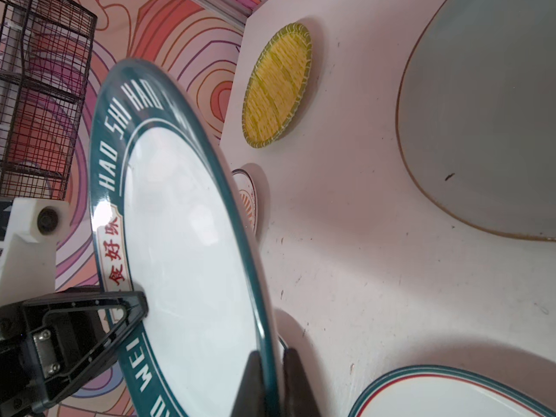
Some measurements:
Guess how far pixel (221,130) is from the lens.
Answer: 70 centimeters
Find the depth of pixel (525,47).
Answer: 20 centimeters
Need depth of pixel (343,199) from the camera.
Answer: 32 centimeters
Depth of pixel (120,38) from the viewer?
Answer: 57 centimeters
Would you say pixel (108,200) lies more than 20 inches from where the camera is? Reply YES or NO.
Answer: NO
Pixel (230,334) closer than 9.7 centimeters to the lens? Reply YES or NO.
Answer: NO
